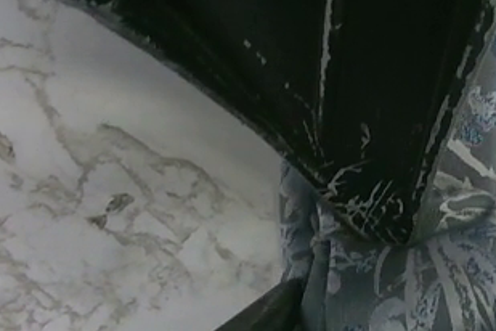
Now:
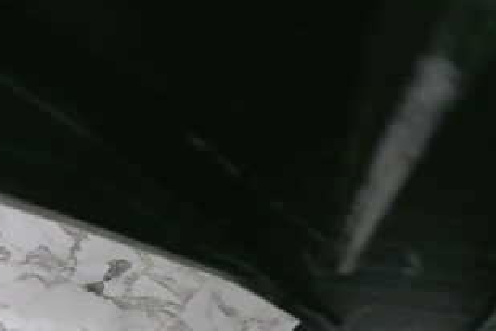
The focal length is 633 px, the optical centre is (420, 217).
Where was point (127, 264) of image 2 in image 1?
[130, 198]
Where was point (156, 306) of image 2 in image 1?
[155, 243]
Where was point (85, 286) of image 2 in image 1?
[90, 219]
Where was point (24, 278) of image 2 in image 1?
[33, 208]
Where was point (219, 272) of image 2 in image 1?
on the gripper
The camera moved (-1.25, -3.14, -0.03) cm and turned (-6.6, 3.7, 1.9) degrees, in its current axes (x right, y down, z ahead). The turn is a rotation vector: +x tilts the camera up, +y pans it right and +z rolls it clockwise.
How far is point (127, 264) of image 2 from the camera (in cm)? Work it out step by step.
Match in image 1: (130, 198)
Lens distortion: small
Without the rotation = (130, 198) rotated by (6.6, -3.7, -1.9) degrees = (74, 133)
Disparity in y = 133 − 264 = -131 px
Pixels from centre = 133 − 217 = -84 px
Depth = (focal length × move down − pixels from centre × move ahead) ÷ disparity = (633 × (-3.14) − (-84) × (-0.03)) ÷ (-131) = (-1987.62 − 2.52) ÷ (-131) = -1990.14 ÷ (-131) = 15.2 cm
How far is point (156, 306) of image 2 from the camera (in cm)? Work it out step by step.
Match in image 1: (155, 243)
Lens distortion: small
Without the rotation = (155, 243) rotated by (6.6, -3.7, -1.9) degrees = (105, 179)
Disparity in y = 179 − 306 = -127 px
Pixels from centre = 179 − 217 = -38 px
Depth = (focal length × move down − pixels from centre × move ahead) ÷ disparity = (633 × (-3.14) − (-38) × (-0.03)) ÷ (-127) = (-1987.62 − 1.14) ÷ (-127) = -1988.76 ÷ (-127) = 15.7 cm
